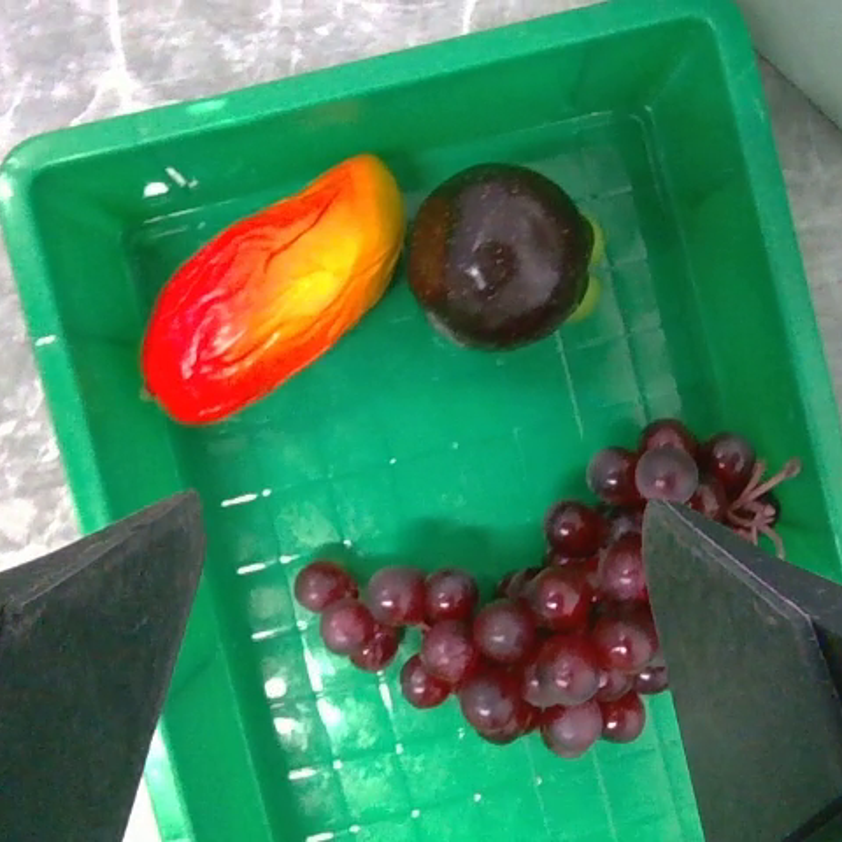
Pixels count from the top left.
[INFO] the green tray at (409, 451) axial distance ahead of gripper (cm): 10.1
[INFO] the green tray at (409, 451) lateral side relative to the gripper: left
